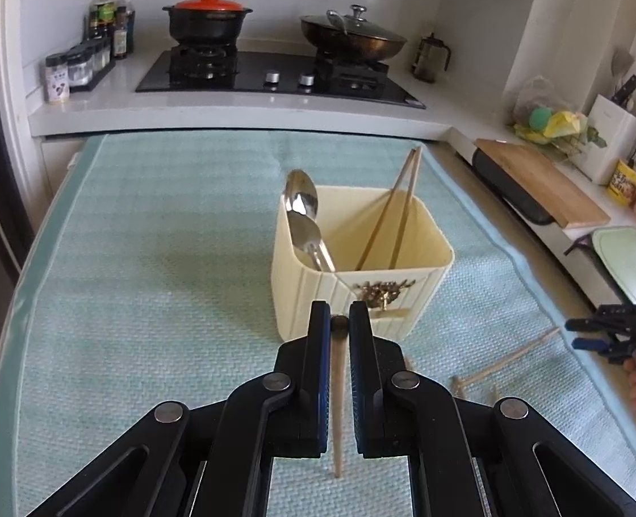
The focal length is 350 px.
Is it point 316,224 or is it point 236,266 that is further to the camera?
point 236,266

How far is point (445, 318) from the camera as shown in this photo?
1.428 ft

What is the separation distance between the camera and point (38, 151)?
589mm

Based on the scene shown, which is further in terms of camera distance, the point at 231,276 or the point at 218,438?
the point at 231,276

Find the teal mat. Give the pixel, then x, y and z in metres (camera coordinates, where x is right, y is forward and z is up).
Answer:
(140,273), at (-0.223, 0.401, -0.023)

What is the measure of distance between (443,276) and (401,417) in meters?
0.273

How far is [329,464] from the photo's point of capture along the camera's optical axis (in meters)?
0.287

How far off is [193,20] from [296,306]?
0.792 meters

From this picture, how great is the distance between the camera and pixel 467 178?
2.450ft

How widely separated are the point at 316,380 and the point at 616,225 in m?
0.850

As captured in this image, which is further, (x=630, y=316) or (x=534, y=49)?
(x=534, y=49)

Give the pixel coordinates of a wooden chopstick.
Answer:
[337, 415]

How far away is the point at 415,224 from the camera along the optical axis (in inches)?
15.28

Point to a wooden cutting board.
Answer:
(543,182)

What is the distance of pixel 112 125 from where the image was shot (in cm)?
61.1

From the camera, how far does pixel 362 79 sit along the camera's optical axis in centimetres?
90.8

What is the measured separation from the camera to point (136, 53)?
902 millimetres

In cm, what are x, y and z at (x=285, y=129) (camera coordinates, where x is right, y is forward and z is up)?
(-7.3, 72.9, 27.9)

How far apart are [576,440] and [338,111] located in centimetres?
76.4

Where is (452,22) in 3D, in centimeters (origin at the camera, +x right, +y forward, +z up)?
(49.8, 102.2, 87.2)

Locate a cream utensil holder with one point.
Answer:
[362,267]
